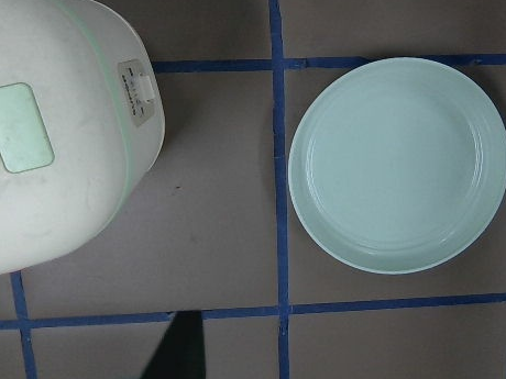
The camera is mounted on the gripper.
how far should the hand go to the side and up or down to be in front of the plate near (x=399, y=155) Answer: Move the gripper 6.2 cm right and 0.9 cm up.
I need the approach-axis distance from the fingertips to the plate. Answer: Roughly 31.2 cm ahead of the tips.
